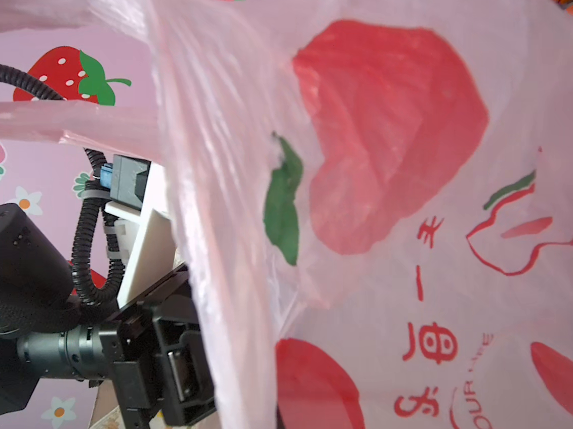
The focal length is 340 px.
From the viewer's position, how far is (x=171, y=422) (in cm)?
18.0

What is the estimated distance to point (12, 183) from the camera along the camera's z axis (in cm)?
62.2

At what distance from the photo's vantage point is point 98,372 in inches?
7.74

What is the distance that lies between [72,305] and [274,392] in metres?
0.191

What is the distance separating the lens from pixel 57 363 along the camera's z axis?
20.1 centimetres

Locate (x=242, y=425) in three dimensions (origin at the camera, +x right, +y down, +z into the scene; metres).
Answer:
(-0.009, 0.040, 0.069)

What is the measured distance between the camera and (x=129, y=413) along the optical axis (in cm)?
17.4

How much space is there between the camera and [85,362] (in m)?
0.196

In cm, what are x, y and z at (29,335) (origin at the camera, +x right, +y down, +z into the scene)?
(-16.4, 7.2, 20.2)

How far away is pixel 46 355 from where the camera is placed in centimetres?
20.1

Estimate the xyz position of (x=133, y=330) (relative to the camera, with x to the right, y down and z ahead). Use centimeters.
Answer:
(-8.1, 5.7, 17.3)

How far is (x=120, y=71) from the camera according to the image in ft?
2.390

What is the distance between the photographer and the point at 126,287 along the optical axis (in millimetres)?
192
